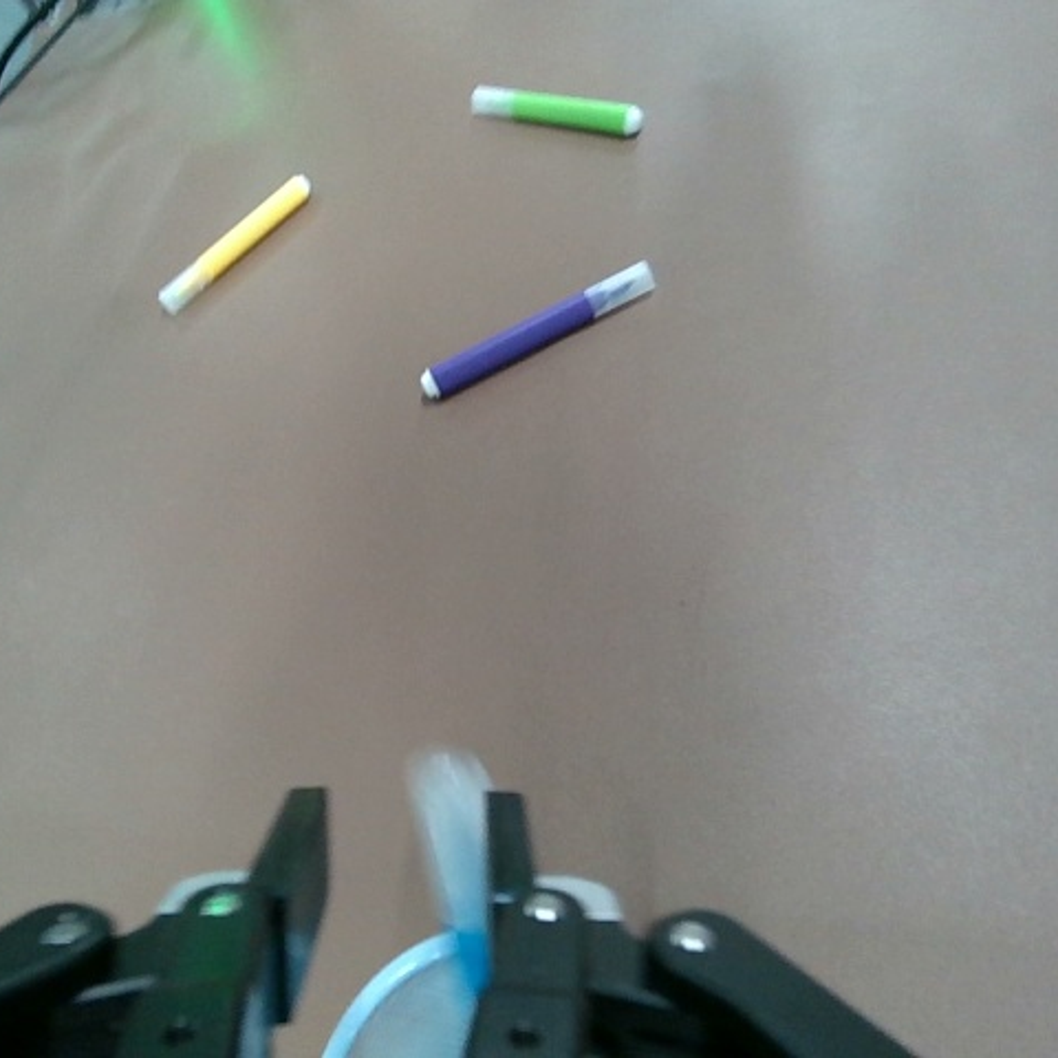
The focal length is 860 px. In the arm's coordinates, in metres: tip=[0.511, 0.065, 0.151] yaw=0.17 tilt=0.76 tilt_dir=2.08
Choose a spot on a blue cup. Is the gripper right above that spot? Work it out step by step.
Blue cup: at (404, 1001)
Where the gripper would land: (573, 952)
Error right in the picture ≈ -0.027 m
Error up in the picture ≈ -0.021 m
Picture right, in the arm's axes = (cos(yaw), sin(yaw)) = (cos(0.17), sin(0.17)) = (0.986, 0.169)
Picture up, in the arm's axes = (-sin(yaw), cos(yaw)) = (-0.169, 0.986)
Move = error right × picture right + error up × picture up = -0.027 × (0.986, 0.169) + (-0.021) × (-0.169, 0.986) = (-0.023, -0.025) m
Goal = tip + move = (0.511, 0.065) + (-0.023, -0.025) = (0.488, 0.040) m
Length of the move = √((-0.023)² + (-0.025)²) = 0.034 m
Lined up (within 0.02 m)? 0.034 ≥ 0.02, so no
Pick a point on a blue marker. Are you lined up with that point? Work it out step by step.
Blue marker: at (457, 849)
Where the gripper would land: (573, 952)
Error right in the picture ≈ -0.010 m
Error up in the picture ≈ 0.013 m
Picture right, in the arm's axes = (cos(yaw), sin(yaw)) = (cos(0.17), sin(0.17)) = (0.986, 0.169)
Picture up, in the arm's axes = (-sin(yaw), cos(yaw)) = (-0.169, 0.986)
Move = error right × picture right + error up × picture up = -0.010 × (0.986, 0.169) + 0.013 × (-0.169, 0.986) = (-0.012, 0.011) m
Goal = tip + move = (0.511, 0.065) + (-0.012, 0.011) = (0.499, 0.076) m
Length of the move = √((-0.012)² + 0.011²) = 0.016 m
Lined up (within 0.02 m)? 0.016 < 0.02, so yes
